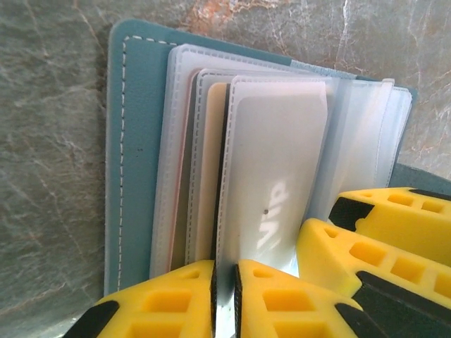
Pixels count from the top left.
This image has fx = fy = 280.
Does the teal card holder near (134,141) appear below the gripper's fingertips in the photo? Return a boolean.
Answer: false
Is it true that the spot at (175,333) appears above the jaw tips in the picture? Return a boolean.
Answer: false
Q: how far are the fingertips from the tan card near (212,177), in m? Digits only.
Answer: 0.035
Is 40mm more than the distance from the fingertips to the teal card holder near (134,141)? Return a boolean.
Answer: false
